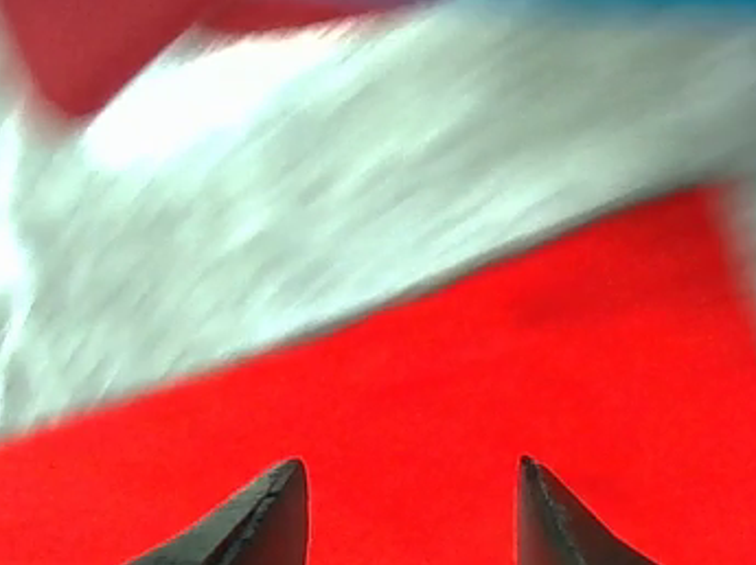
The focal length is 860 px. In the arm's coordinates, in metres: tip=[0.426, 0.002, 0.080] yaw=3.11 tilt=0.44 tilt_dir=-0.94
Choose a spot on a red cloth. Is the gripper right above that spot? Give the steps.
Red cloth: pixel (599, 353)
Where the gripper would land: (495, 320)
Gap right in the image: about 0.025 m
Gap up in the image: about -0.005 m
Image right, in the arm's axes = (cos(yaw), sin(yaw)) = (cos(3.11), sin(3.11)) = (-1.000, 0.032)
Image up, in the arm's axes = (-sin(yaw), cos(yaw)) = (-0.032, -1.000)
Move = gap right * image right + gap up * image up = 0.025 * (-1.000, 0.032) + (-0.005) * (-0.032, -1.000) = (-0.025, 0.006) m
Goal = tip + move = (0.426, 0.002) + (-0.025, 0.006) = (0.401, 0.008) m
Length of the move = sqrt((-0.025)^2 + 0.006^2) = 0.026 m
Lined up (within 0.02 m)? 0.026 >= 0.02, so no
